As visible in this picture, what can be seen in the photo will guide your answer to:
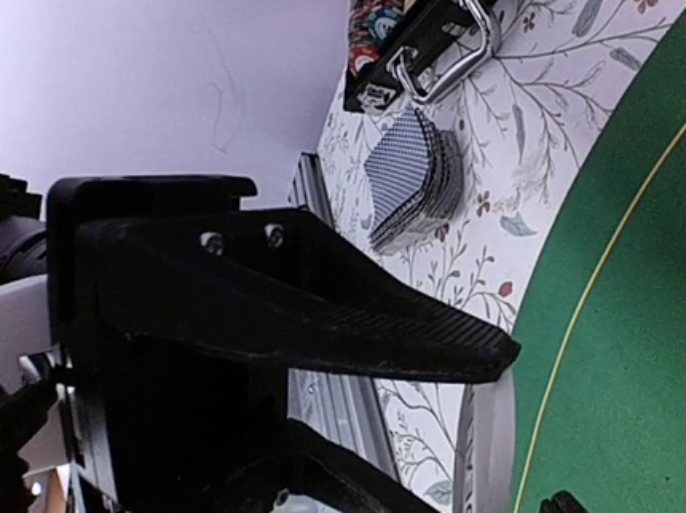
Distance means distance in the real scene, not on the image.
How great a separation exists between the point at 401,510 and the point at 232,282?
6.9 cm

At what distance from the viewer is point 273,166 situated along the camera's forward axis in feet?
2.486

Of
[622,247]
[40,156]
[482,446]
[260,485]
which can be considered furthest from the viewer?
[40,156]

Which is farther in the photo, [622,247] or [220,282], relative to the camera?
[622,247]

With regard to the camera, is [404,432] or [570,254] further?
[404,432]

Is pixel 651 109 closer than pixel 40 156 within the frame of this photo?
Yes

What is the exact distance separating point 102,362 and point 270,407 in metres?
0.064

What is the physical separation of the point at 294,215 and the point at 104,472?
0.080 meters

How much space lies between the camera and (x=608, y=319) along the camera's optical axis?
7.28 inches

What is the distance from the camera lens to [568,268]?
21.1 centimetres

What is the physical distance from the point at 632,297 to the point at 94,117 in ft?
2.272

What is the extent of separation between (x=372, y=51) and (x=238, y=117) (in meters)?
0.326

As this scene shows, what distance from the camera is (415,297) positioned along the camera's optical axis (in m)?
0.116

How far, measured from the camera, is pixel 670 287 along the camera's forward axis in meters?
0.158

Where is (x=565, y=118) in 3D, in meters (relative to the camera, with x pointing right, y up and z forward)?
(0.100, 0.063, 0.226)

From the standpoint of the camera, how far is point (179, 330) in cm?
10.2

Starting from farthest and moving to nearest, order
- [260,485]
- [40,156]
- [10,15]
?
[40,156], [10,15], [260,485]

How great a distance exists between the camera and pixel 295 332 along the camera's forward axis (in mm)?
95

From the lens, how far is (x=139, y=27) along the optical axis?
60.2 cm

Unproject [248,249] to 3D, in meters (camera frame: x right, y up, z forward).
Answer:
(-0.022, 0.002, 0.125)

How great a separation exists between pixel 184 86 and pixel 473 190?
1.622 feet

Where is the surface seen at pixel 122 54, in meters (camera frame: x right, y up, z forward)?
(-0.285, 0.252, 0.621)

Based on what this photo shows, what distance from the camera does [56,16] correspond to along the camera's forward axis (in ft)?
1.870
